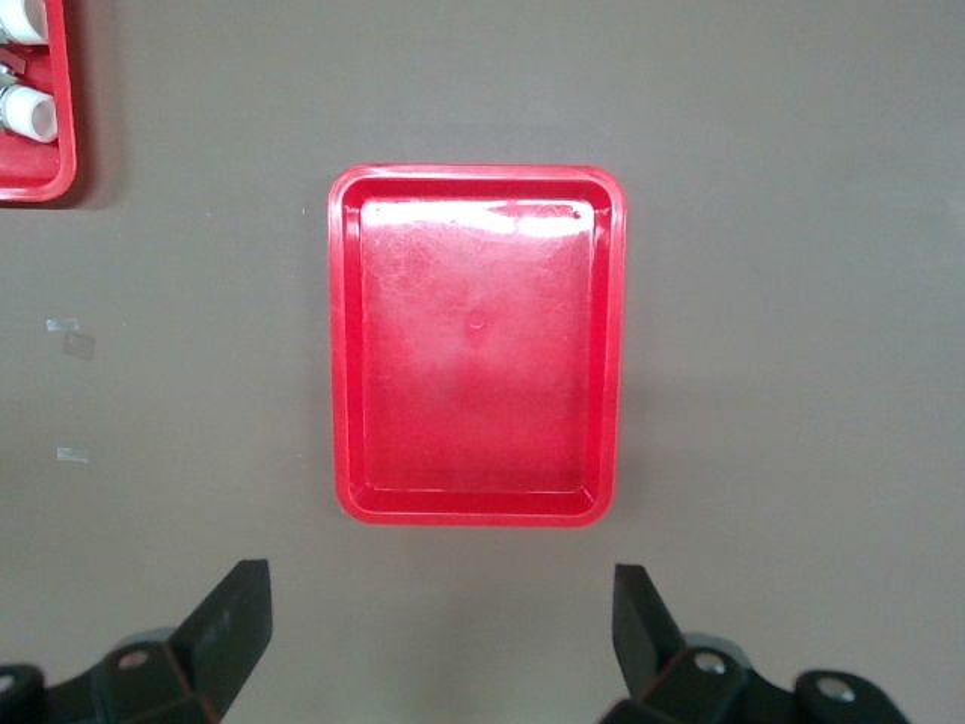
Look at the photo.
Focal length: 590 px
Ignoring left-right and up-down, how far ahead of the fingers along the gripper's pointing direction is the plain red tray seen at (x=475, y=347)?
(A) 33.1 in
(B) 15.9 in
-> (B)
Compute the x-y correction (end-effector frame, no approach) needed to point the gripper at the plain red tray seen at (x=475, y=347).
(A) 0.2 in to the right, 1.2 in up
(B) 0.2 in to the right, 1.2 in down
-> (A)
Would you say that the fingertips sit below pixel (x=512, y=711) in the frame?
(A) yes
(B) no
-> (B)
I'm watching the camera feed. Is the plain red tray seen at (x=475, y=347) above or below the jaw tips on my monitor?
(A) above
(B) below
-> (A)
